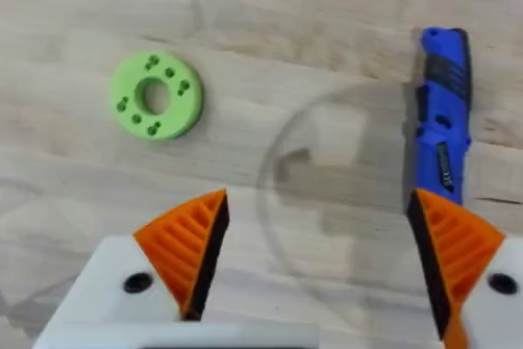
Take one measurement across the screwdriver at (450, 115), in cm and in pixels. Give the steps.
Actual span ≈ 4.8 cm
Opposite edges: (418, 115), (469, 116)
Span in the image = √((469 - 418)² + (116 - 115)²) = 51 px
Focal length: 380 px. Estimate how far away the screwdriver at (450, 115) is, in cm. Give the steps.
Distance from the camera = focal length × actual span / span in the image = 380 × 4.8 / 51 = 35.8 cm
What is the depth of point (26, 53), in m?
0.40
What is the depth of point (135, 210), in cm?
42.2
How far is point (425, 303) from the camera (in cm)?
43.4
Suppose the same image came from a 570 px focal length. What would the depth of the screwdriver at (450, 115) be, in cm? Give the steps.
Distance from the camera = focal length × actual span / span in the image = 570 × 4.8 / 51 = 53.6 cm
